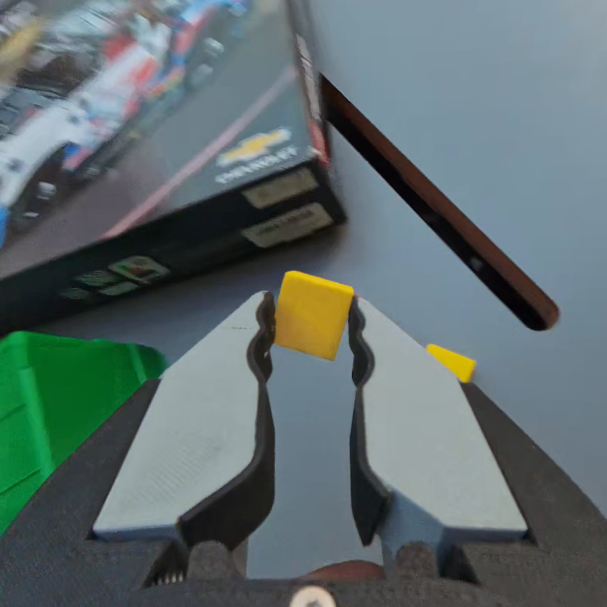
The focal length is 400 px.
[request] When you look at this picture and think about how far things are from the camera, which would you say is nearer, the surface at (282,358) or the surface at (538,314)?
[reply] the surface at (538,314)
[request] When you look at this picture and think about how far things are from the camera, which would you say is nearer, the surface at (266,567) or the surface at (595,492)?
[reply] the surface at (595,492)
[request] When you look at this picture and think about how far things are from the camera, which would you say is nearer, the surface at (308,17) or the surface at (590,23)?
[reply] the surface at (590,23)
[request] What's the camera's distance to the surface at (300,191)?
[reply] 23.1 cm
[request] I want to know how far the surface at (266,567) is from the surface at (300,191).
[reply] 22.4 cm
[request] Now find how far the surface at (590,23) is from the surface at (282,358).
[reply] 28.1 cm
